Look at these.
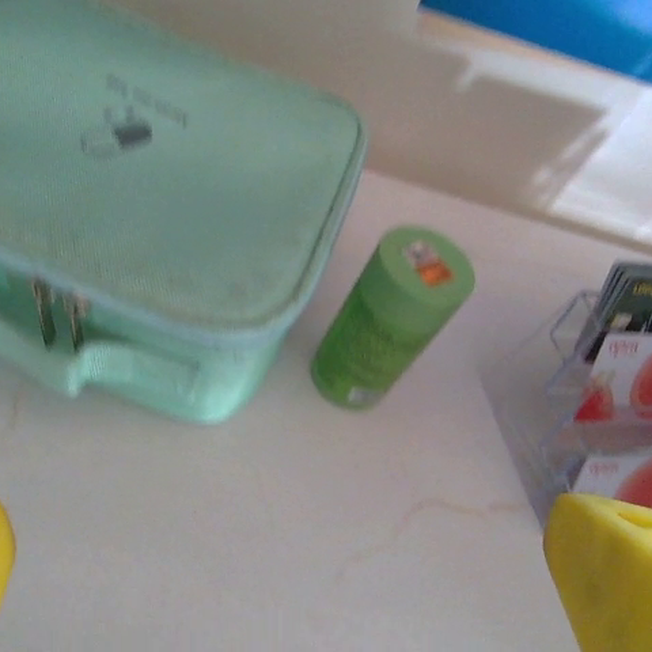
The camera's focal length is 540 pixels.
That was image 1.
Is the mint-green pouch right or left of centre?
left
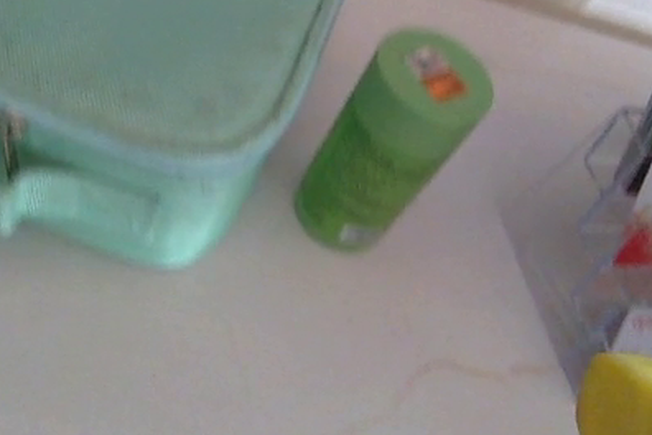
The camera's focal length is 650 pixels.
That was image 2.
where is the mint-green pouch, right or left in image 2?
left
